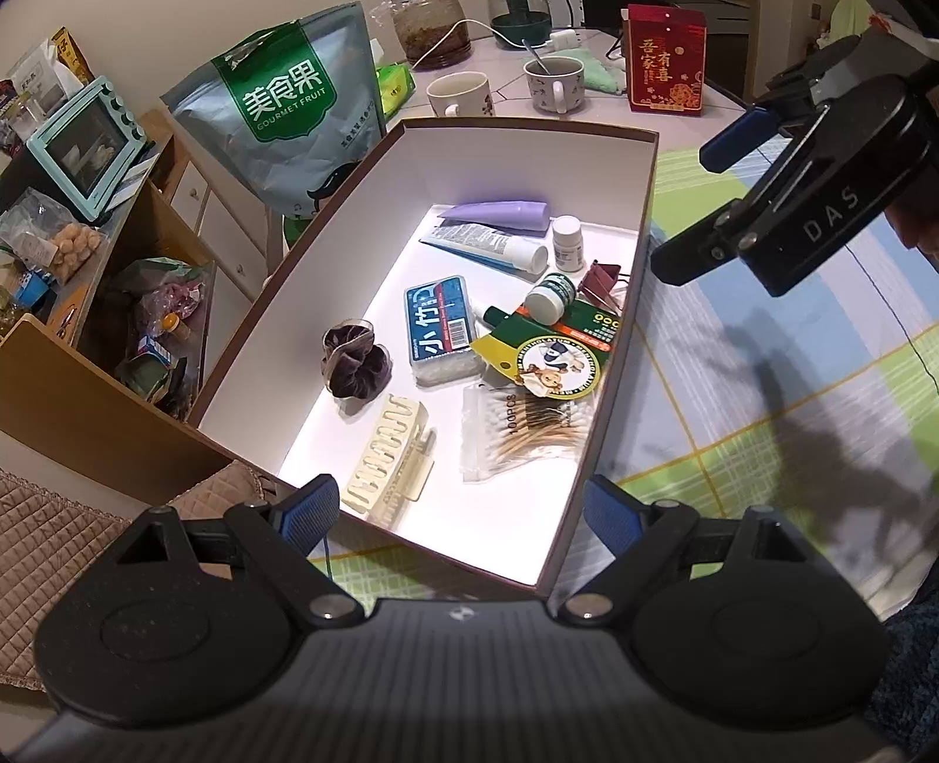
To help a person at the camera spot the red packet at pixel <665, 55>, should I tell them it's left or right of the dark scrunchie? Answer: right
With left and right reversed by mistake, which of the dark scrunchie or the red packet at pixel <665, 55> would be picked as 'the one on the left'? Answer: the red packet
